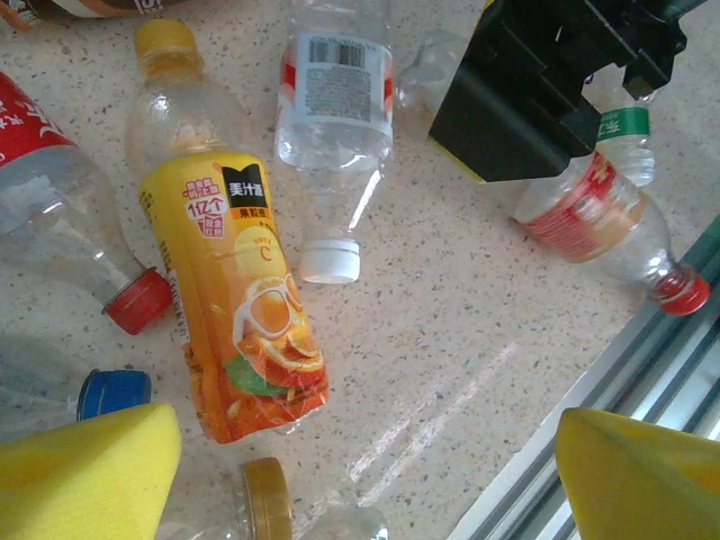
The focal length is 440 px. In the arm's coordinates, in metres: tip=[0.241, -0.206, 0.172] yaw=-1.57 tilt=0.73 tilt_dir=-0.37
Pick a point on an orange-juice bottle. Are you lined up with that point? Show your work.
Orange-juice bottle: pixel (253, 357)
Where the gripper would land, going straight down: (296, 393)
Gap right in the picture ≈ -0.019 m
Gap up in the picture ≈ 0.016 m
Picture right, in the arm's axes = (cos(yaw), sin(yaw)) = (cos(-1.57), sin(-1.57)) = (0.001, -1.000)
Picture up, in the arm's axes = (-sin(yaw), cos(yaw)) = (1.000, 0.001)
Move = gap right · picture right + gap up · picture up = -0.019 · (0.001, -1.000) + 0.016 · (1.000, 0.001) = (0.016, 0.019) m
Goal = tip + move = (0.241, -0.206) + (0.016, 0.019) = (0.257, -0.187) m
Distance to move = √(0.016² + 0.019²) = 0.025 m
Lined up (within 0.02 m)? 0.025 ≥ 0.02, so no
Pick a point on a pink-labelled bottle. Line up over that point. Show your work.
Pink-labelled bottle: pixel (61, 233)
Where the gripper would land, going straight down: (296, 393)
Gap right in the picture ≈ -0.105 m
Gap up in the picture ≈ 0.069 m
Picture right, in the arm's axes = (cos(yaw), sin(yaw)) = (cos(-1.57), sin(-1.57)) = (0.001, -1.000)
Picture up, in the arm's axes = (-sin(yaw), cos(yaw)) = (1.000, 0.001)
Move = gap right · picture right + gap up · picture up = -0.105 · (0.001, -1.000) + 0.069 · (1.000, 0.001) = (0.069, 0.105) m
Goal = tip + move = (0.241, -0.206) + (0.069, 0.105) = (0.310, -0.101) m
Distance to move = √(0.069² + 0.105²) = 0.126 m
Lined up already (within 0.02 m)? 0.126 ≥ 0.02, so no
